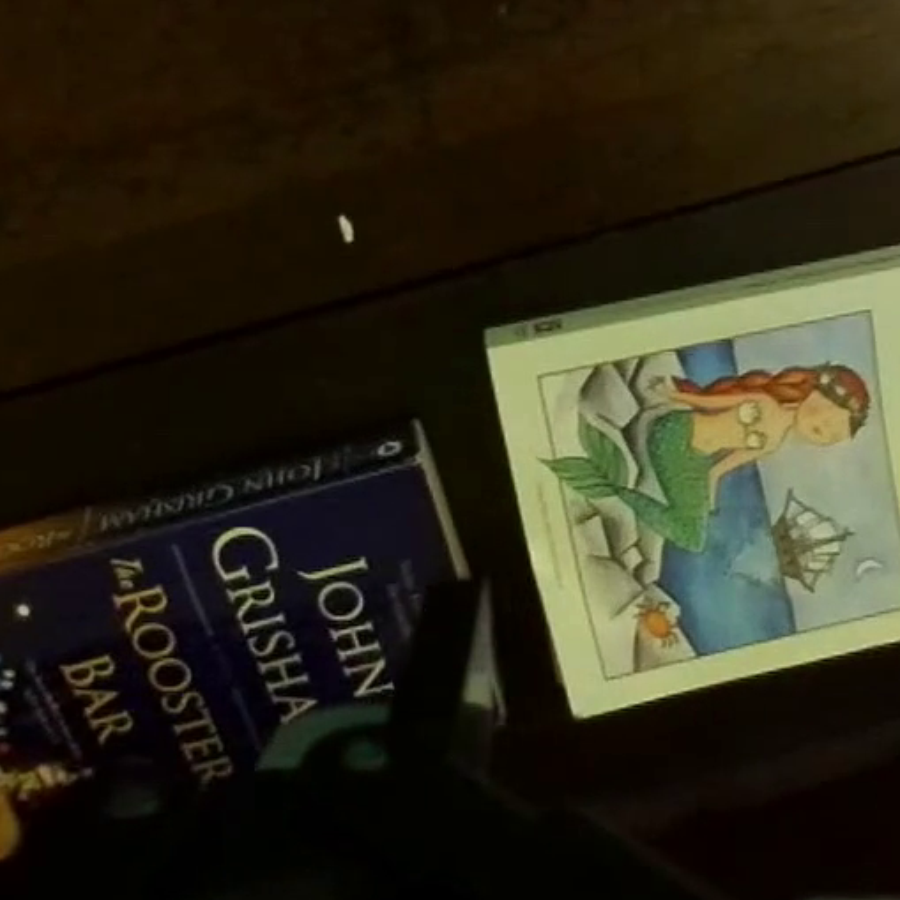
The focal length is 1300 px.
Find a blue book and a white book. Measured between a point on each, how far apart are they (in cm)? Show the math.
Blue book: at (168, 580), depth ≈ 40.7 cm
White book: at (789, 474), depth ≈ 43.4 cm
Difference across the image ≈ 20.1 cm
Depth difference = 43.4 − 40.7 = 2.7 cm
Straight-line distance = √(difference across the image² + depth difference²) = √(20.1² + 2.7²) = 20.3 cm
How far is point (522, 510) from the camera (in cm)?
41.7
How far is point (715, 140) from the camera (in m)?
0.422
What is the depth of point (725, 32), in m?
0.409
